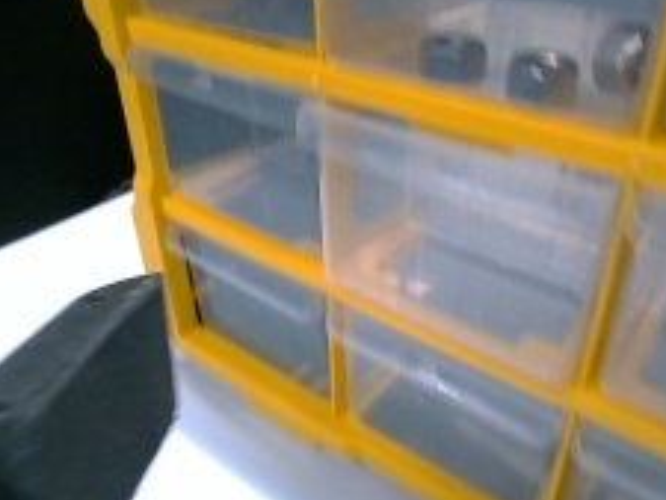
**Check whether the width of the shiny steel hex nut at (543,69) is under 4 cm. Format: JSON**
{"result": true}

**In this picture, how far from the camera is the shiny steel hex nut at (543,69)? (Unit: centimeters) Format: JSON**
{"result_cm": 19.0}

